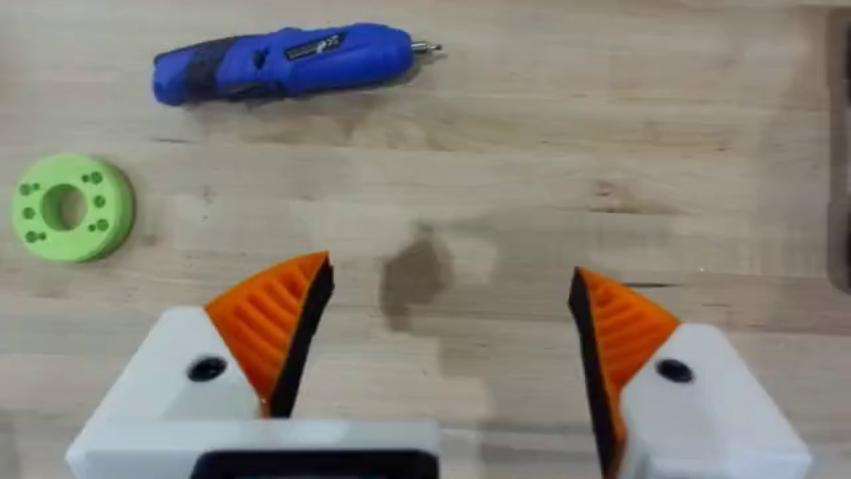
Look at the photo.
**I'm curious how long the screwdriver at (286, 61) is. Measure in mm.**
229 millimetres

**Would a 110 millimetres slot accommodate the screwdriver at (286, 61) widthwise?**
Yes

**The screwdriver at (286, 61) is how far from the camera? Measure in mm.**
369 millimetres

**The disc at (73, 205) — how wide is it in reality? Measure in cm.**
9.6 centimetres

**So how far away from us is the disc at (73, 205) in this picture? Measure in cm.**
40.4 centimetres

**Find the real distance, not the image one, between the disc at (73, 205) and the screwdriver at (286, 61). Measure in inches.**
8.6 inches

